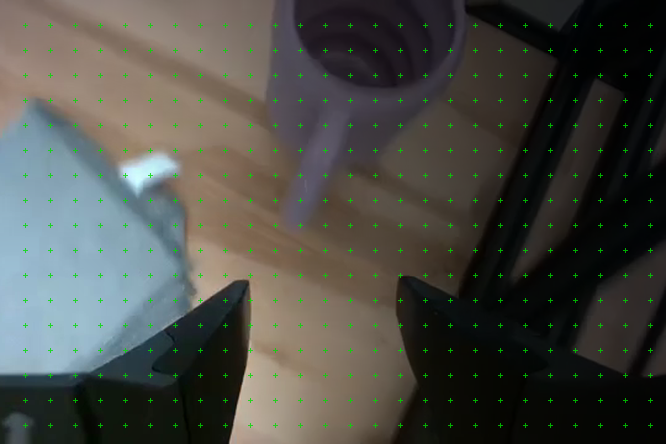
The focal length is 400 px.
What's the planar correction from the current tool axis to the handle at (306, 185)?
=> left 0cm, up 1cm
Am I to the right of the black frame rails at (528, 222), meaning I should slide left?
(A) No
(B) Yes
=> A
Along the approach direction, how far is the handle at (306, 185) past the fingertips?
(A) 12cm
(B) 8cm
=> B
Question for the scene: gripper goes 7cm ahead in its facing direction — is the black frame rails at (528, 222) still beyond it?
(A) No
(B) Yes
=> B
